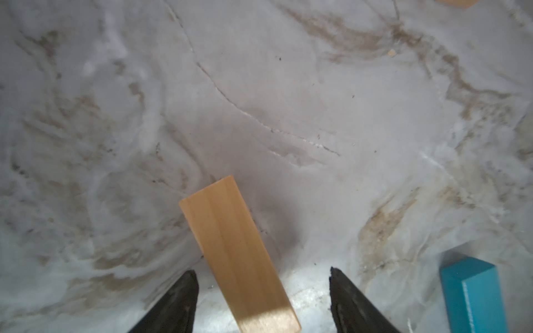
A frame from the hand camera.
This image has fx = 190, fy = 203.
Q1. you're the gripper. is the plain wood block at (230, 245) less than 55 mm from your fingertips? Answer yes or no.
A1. Yes

